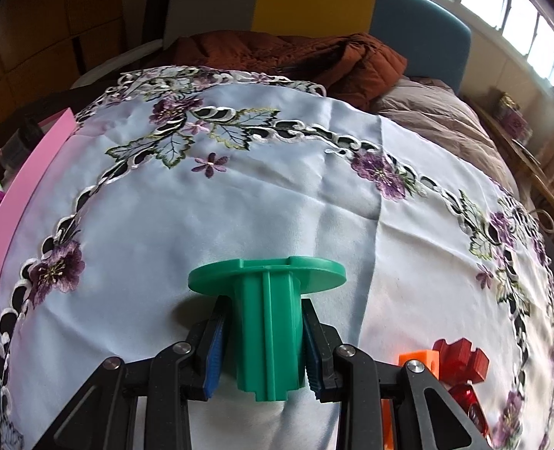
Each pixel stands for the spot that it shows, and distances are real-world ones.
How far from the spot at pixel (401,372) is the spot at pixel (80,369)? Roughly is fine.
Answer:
15 cm.
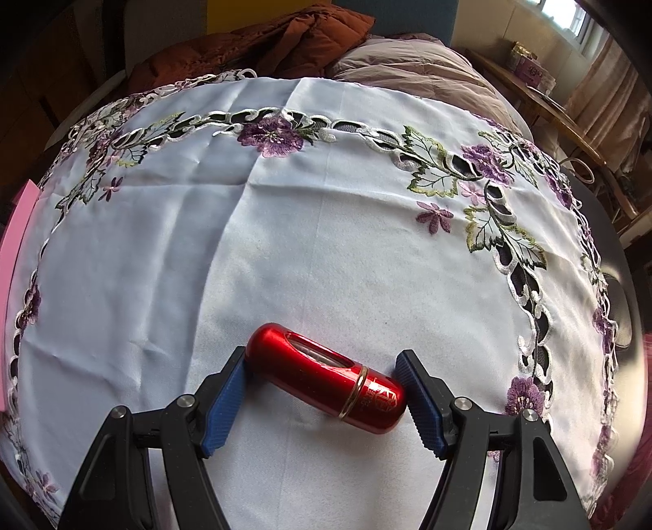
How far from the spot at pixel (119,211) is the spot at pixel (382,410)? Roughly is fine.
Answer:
22 cm.
